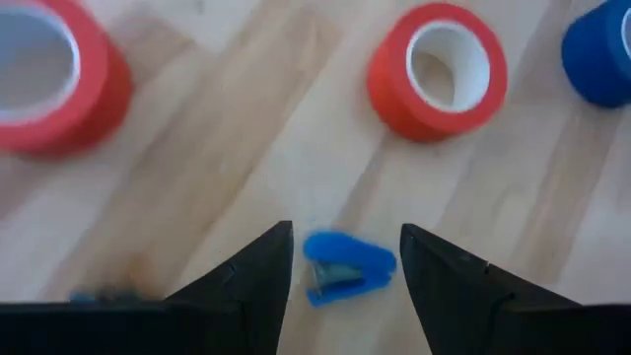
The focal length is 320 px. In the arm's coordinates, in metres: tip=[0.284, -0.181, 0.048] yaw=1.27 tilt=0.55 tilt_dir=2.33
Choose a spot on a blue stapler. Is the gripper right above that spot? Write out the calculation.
Blue stapler: at (353, 264)
Where the gripper would land: (321, 232)
Offset right in the picture ~ 0.014 m
Offset up in the picture ~ -0.014 m
Picture right, in the arm's axes = (cos(yaw), sin(yaw)) = (cos(1.27), sin(1.27)) = (0.296, 0.955)
Picture up, in the arm's axes = (-sin(yaw), cos(yaw)) = (-0.955, 0.296)
Move = offset right * picture right + offset up * picture up = 0.014 * (0.296, 0.955) + (-0.014) * (-0.955, 0.296) = (0.018, 0.009) m
Goal = tip + move = (0.284, -0.181) + (0.018, 0.009) = (0.302, -0.172) m
Length of the move = sqrt(0.018**2 + 0.009**2) = 0.02012 m
Lined up (within 0.02 m)? 0.02012 >= 0.02, so no
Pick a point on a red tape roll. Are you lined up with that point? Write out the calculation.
Red tape roll: at (439, 30)
Where the gripper would land: (321, 232)
Offset right in the picture ~ 0.054 m
Offset up in the picture ~ 0.094 m
Picture right, in the arm's axes = (cos(yaw), sin(yaw)) = (cos(1.27), sin(1.27)) = (0.296, 0.955)
Picture up, in the arm's axes = (-sin(yaw), cos(yaw)) = (-0.955, 0.296)
Move = offset right * picture right + offset up * picture up = 0.054 * (0.296, 0.955) + 0.094 * (-0.955, 0.296) = (-0.074, 0.079) m
Goal = tip + move = (0.284, -0.181) + (-0.074, 0.079) = (0.210, -0.102) m
Length of the move = sqrt((-0.074)**2 + 0.079**2) = 0.108 m
Lined up (within 0.02 m)? 0.108 >= 0.02, so no
